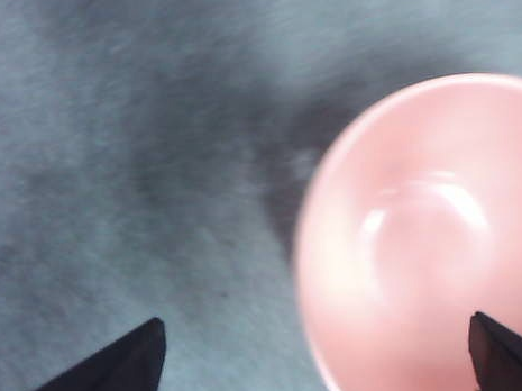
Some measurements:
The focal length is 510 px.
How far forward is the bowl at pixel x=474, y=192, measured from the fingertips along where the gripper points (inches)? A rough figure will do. 4 in.
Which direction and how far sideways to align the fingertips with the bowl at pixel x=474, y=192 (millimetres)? Right by 61 mm.
